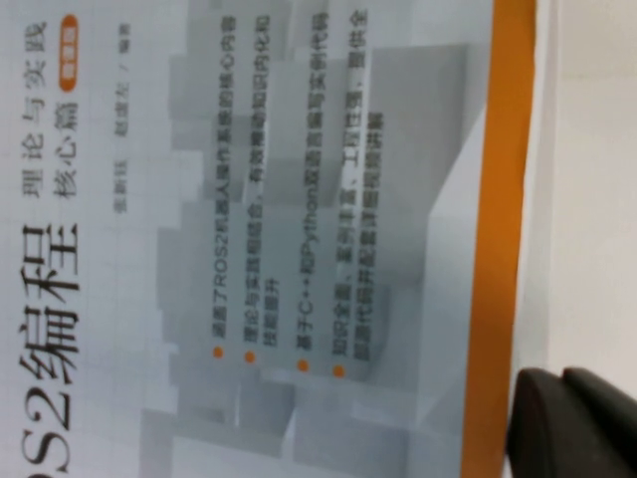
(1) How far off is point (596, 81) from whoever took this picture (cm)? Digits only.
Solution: 20.9
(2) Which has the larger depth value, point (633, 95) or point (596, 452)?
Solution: point (633, 95)
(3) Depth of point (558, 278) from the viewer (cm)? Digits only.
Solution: 21.2
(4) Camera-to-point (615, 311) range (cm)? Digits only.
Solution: 20.8
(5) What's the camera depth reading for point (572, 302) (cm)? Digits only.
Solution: 21.1
